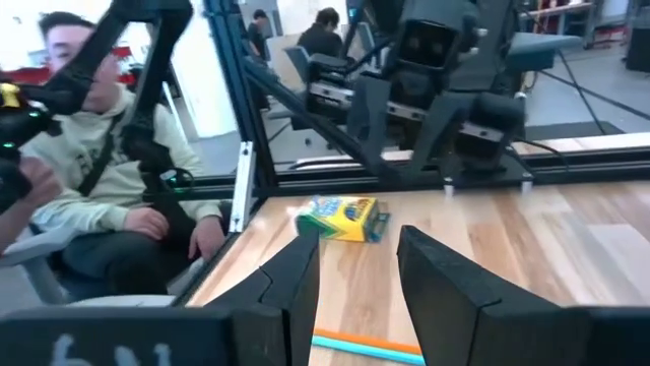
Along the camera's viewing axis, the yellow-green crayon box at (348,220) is 43.2 centimetres out.
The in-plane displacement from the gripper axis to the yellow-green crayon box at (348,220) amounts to 1.4 centimetres right and 14.1 centimetres down.
